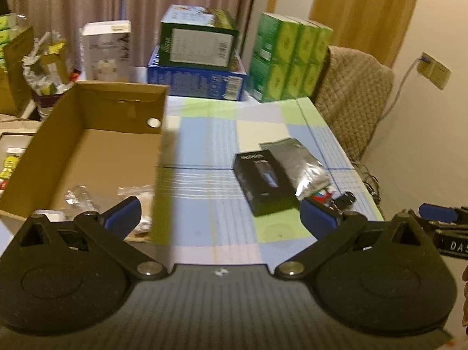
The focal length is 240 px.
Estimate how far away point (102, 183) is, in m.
0.415
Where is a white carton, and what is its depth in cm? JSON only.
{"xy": [105, 41], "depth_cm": 55.1}
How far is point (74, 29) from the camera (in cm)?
134.7
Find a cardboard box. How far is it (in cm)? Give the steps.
Position in the image: (185, 82)
Endpoints: (147, 68), (245, 78)
Span in the image = sqrt((245 - 147)**2 + (78 - 68)**2) = 99 px
True span ~ 27.6 cm
Distance from the camera = focal length * true span / span in the image = 240 * 27.6 / 99 = 66.9 cm
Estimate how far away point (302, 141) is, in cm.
62.3
